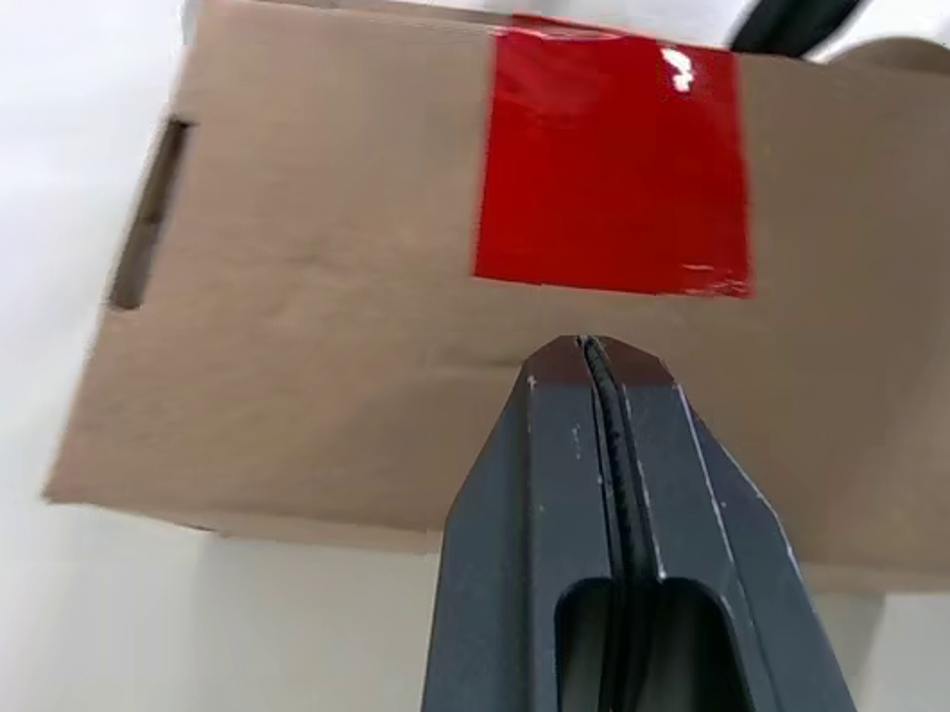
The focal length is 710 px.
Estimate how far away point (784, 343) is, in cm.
10.6
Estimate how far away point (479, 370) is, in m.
0.10
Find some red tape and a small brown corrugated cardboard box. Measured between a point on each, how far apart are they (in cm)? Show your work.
Red tape: pixel (615, 160), depth ≈ 11.3 cm
Small brown corrugated cardboard box: pixel (303, 364), depth ≈ 9.8 cm
Difference in the image plane ≈ 5.4 cm
Depth difference = 11.3 - 9.8 = 1.5 cm
Straight-line distance = √(difference in the image plane² + depth difference²) = √(5.4² + 1.5²) = 5.6 cm
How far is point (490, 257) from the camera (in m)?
0.11
